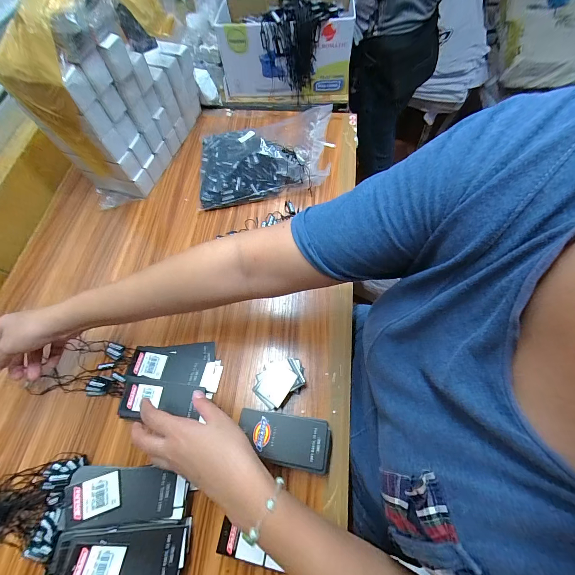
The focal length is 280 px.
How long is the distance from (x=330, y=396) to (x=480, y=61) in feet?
5.828

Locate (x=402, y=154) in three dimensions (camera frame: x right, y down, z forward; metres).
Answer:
(0.761, -0.882, 1.843)

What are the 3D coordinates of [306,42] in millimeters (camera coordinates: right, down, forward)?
(36, -476, 540)

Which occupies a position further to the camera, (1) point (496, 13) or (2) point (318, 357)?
(1) point (496, 13)

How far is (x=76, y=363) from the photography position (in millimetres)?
427

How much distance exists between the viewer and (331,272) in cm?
25.9

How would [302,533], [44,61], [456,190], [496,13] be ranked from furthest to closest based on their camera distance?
1. [496,13]
2. [44,61]
3. [302,533]
4. [456,190]

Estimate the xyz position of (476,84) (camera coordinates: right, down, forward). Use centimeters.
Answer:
(93.3, -99.7, 136.7)

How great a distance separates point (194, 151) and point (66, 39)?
272 millimetres

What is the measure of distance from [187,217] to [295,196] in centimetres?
21.8

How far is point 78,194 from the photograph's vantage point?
0.548 meters

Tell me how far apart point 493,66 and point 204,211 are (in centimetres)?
165.6

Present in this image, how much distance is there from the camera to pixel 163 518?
0.315 metres

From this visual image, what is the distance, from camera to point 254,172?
531mm

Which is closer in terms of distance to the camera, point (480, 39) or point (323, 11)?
point (323, 11)

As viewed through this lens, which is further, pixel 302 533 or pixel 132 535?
pixel 132 535

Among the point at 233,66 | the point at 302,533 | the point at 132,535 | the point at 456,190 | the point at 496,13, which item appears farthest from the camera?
the point at 496,13

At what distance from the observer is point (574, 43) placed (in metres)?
1.133

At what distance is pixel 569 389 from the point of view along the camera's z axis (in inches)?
5.63

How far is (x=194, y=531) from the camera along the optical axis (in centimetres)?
33.6

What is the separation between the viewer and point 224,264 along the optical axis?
0.293 metres

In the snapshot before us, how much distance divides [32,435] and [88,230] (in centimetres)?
35.0

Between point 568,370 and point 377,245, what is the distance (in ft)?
0.441
